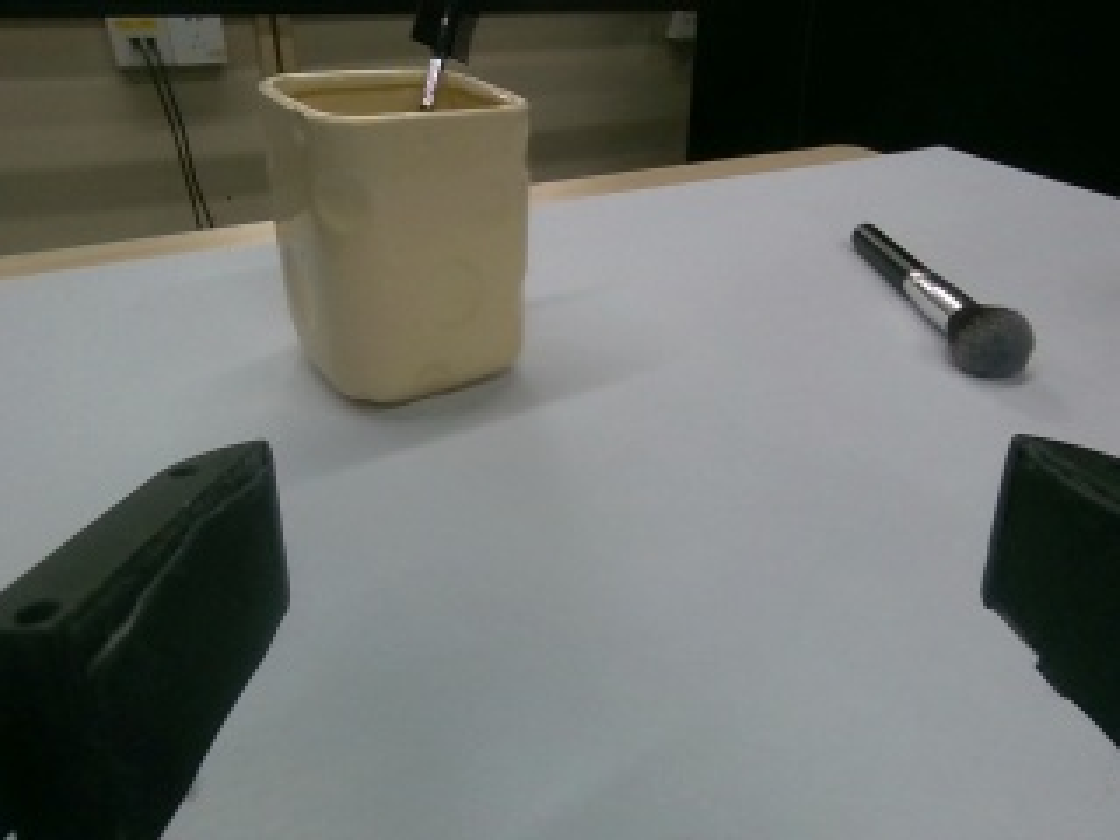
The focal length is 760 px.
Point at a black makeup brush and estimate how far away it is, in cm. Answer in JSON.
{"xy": [988, 334], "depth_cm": 33.4}
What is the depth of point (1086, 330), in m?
0.389
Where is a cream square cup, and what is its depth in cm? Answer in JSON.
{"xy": [397, 176], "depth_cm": 24.5}
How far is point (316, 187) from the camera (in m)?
0.244
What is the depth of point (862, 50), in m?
1.367
